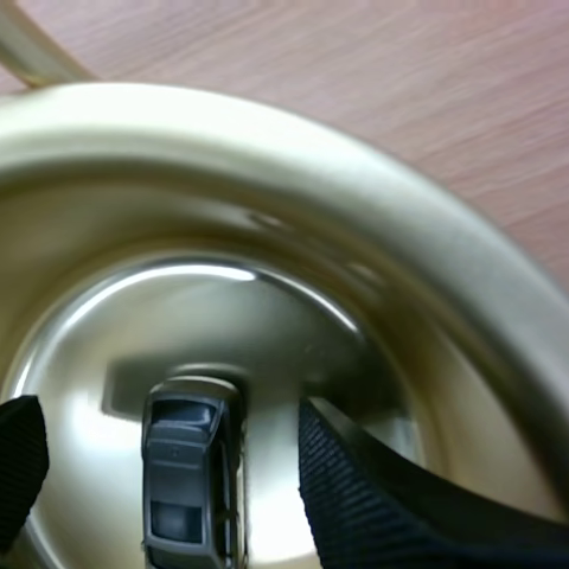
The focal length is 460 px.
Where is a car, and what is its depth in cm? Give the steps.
Position in the image: (187, 475)
Endpoints: (143, 474), (238, 472)
Size in pixels = √((238 − 143)² + (474 − 472)²) = 95 px
True size ≈ 2.5 cm
Depth = focal length × true size ÷ size in pixels = 460 × 2.5 ÷ 95 = 12.1 cm
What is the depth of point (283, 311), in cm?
12.6
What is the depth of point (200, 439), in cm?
11.2
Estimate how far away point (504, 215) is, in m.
0.12
